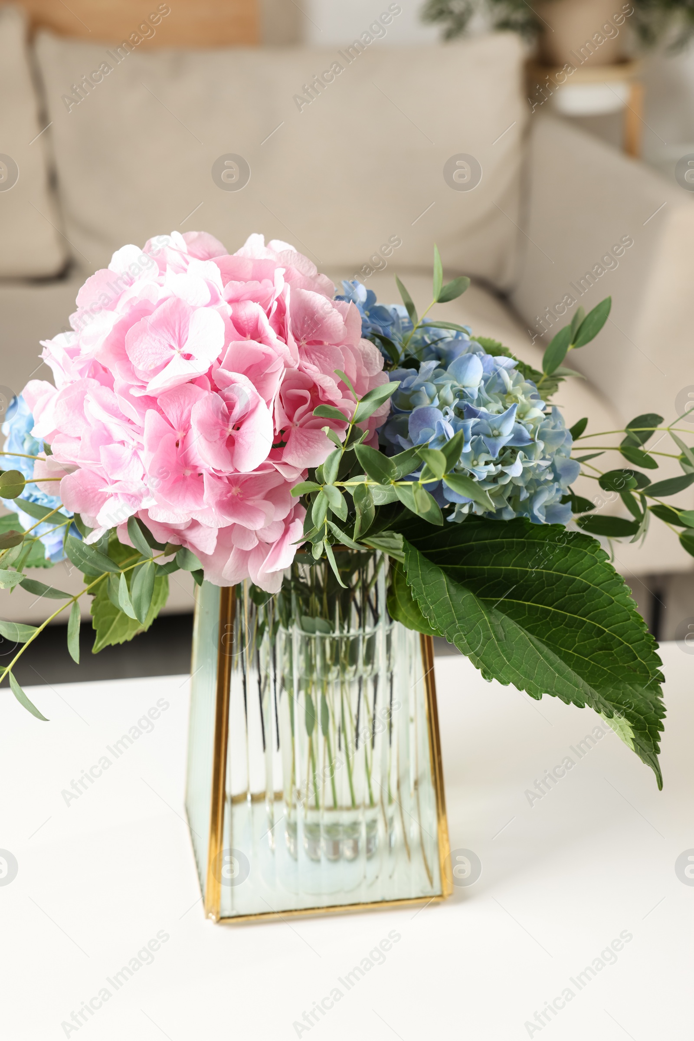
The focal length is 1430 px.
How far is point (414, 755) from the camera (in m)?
0.805
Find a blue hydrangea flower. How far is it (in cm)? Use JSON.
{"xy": [476, 409], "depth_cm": 68.4}
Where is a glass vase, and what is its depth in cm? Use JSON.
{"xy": [314, 747], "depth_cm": 78.5}
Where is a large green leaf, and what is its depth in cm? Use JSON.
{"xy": [540, 617], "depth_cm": 68.7}
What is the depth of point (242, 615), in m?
0.764
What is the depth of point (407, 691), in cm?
79.4
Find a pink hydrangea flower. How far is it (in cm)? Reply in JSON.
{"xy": [202, 398], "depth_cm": 63.7}
